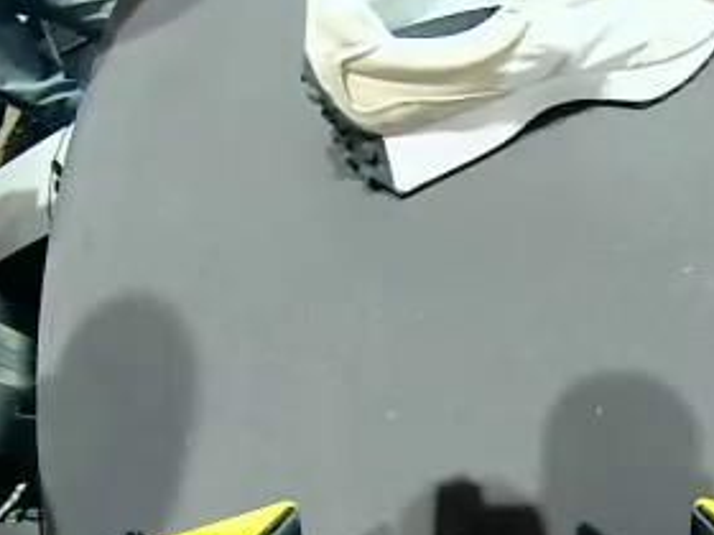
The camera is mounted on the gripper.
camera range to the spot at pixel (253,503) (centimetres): 25.7
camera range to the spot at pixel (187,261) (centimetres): 33.0
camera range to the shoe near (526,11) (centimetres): 22.7
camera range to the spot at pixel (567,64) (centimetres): 25.8
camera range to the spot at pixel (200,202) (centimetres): 34.6
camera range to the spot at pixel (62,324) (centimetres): 34.8
